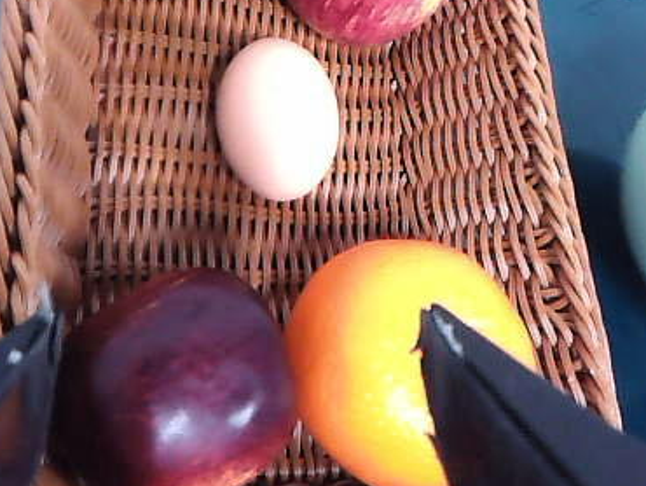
the egg at <278, 102> grasp width (cm) = 4.3
the basket at <114, 189> range from camera (cm) = 27.7
the tray at <627, 27>-the egg at <278, 102> closer to camera = egg
